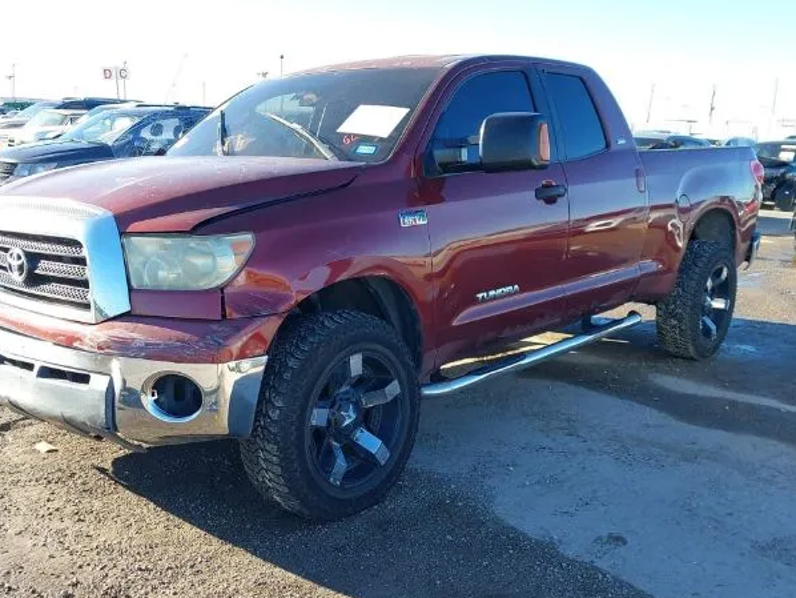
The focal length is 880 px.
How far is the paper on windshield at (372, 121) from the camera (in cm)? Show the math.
Endpoints: (336, 131), (409, 110)
True span ~ 37.1 cm
Span in the image = sqrt((409 - 336)**2 + (131 - 110)**2) = 76 px
Distance from the camera = focal length * true span / span in the image = 880 * 37.1 / 76 = 429.6 cm
